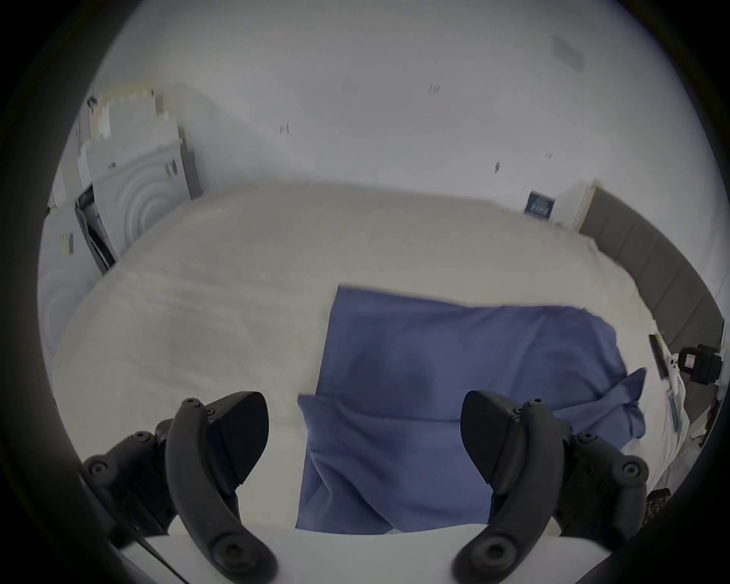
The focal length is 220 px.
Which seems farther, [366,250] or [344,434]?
[366,250]

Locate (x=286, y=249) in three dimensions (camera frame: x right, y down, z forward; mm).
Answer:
(-168, -92, 434)

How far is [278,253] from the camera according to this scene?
0.42 metres

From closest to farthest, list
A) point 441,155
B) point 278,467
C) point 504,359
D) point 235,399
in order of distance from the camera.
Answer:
point 235,399 < point 278,467 < point 504,359 < point 441,155

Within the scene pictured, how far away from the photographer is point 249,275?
36.9cm

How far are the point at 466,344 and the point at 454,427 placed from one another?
0.12 m

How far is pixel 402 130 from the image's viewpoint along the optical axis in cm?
72.8

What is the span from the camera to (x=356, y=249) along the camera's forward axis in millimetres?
443

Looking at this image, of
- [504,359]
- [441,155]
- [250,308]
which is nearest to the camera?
[504,359]

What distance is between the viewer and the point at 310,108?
26.99 inches

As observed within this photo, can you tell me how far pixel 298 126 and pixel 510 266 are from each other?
0.99 meters

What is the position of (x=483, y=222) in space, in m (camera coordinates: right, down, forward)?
(0.393, -0.234, 0.628)

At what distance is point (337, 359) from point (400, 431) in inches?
4.58

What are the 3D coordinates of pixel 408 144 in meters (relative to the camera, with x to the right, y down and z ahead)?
(0.183, -0.629, 0.764)

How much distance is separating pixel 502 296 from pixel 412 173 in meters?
0.73

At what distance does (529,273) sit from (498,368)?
0.32 m

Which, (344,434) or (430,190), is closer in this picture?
(344,434)

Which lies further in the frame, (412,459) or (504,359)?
(504,359)

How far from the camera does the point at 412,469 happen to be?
170mm

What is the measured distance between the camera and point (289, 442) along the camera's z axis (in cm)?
18.6

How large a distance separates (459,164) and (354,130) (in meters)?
0.48

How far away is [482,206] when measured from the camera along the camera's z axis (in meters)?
0.78

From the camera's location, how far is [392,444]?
19.1cm
